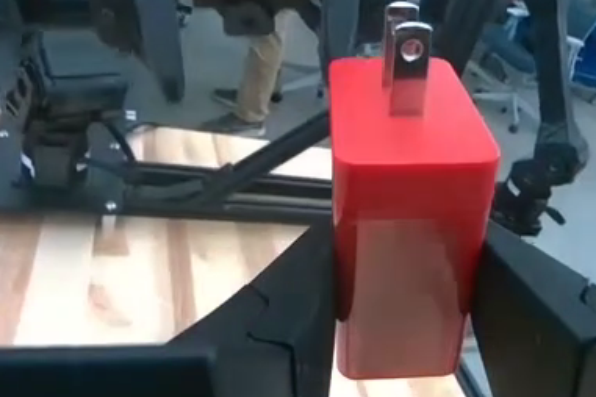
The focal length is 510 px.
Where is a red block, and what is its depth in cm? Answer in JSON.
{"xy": [413, 163], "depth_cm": 8.2}
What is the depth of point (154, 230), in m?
0.518
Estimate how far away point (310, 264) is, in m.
0.081
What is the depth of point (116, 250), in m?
0.477
